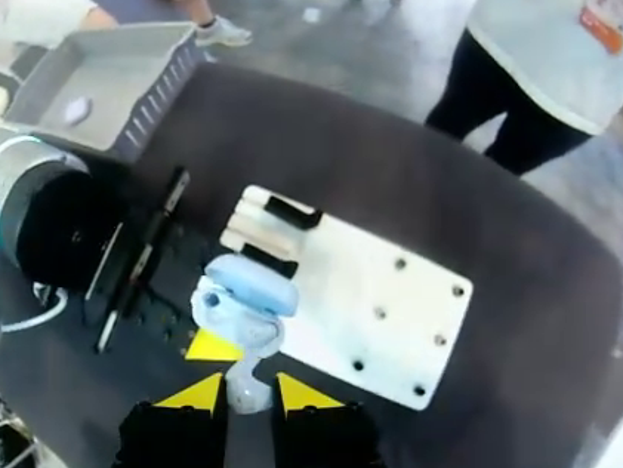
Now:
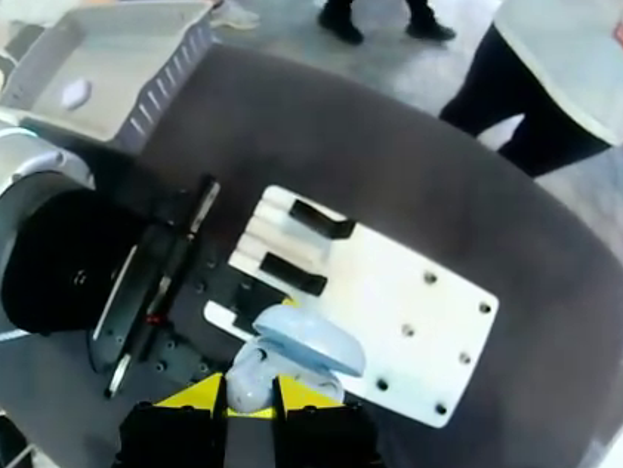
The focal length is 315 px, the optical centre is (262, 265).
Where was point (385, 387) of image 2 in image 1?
[361, 367]
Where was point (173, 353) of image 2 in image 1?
[150, 306]
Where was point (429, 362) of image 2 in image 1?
[404, 343]
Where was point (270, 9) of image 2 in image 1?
[262, 26]
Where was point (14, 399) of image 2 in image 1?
[17, 386]
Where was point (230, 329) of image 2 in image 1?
hidden
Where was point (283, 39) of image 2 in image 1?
[274, 55]
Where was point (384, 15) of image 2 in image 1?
[372, 26]
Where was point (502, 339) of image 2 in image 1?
[481, 322]
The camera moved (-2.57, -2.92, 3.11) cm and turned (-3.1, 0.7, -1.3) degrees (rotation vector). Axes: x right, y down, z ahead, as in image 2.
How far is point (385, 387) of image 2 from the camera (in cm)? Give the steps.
In image 1: (361, 367)
Lens distortion: too large to triangulate
Depth by eye ≈ 28.4 cm
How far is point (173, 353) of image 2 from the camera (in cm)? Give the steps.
In image 1: (150, 306)
Lens distortion: small
Without the rotation = (150, 306) rotated by (3.1, -0.7, 1.3) degrees = (146, 286)
Disparity in y = 286 - 353 = -67 px
Pixels from centre = 286 - 265 = 21 px
Depth = (focal length × move down - pixels from centre × move ahead) / disparity = (315 × (-2.92) - 21 × 3.11) / (-67) = (-919.8 - 65.31) / (-67) = -985.11 / (-67) = 14.7 cm
